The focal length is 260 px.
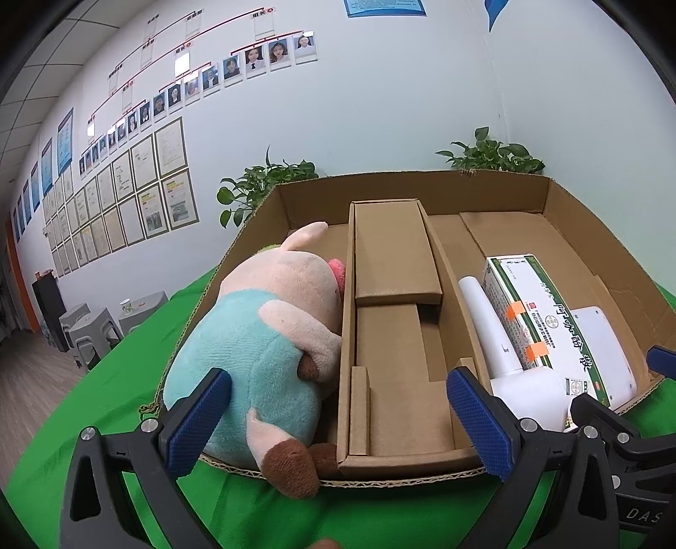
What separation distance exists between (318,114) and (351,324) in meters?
1.172

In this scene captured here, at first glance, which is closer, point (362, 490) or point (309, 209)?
point (362, 490)

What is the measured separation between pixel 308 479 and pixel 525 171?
43.73 inches

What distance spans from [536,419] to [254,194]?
106.1 centimetres

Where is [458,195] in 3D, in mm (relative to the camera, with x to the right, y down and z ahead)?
(178, -144, 336)

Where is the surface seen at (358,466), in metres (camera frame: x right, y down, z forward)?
(0.009, 0.076, 0.095)

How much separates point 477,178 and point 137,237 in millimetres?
1861

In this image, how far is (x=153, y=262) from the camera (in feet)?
4.569

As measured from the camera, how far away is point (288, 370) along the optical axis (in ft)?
0.396

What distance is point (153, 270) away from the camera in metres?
1.418

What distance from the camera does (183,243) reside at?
51.92 inches

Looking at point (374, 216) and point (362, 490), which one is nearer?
point (362, 490)

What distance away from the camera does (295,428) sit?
11.6 centimetres

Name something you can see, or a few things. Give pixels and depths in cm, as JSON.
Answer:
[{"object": "plush pig", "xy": [271, 338], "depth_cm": 12.0}, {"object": "shallow cardboard box", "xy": [413, 184], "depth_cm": 33.5}, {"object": "white hair dryer", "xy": [502, 351], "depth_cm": 14.9}, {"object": "cardboard insert", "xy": [392, 338], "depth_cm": 17.8}, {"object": "green-and-white medicine box", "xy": [544, 321], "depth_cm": 15.5}]

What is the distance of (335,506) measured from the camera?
0.410 ft

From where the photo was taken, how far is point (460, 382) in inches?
3.77

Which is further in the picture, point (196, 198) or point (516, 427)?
point (196, 198)

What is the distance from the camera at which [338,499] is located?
0.425ft
